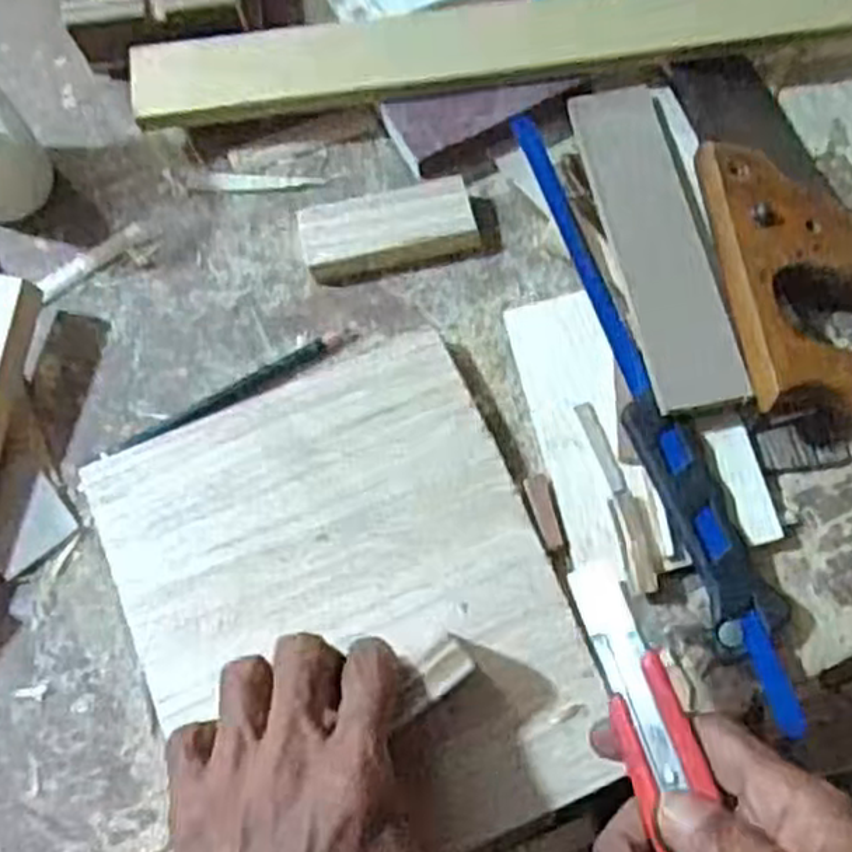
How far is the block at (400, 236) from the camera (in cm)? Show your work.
Endpoints: (301, 250), (474, 210)
True size ≈ 8.5 cm
Apparent size = √((474 - 301)² + (250 - 210)²) = 178 px
Focal length ≈ 960 px
Distance = focal length · true size / apparent size = 960 · 8.5 / 178 = 45.8 cm
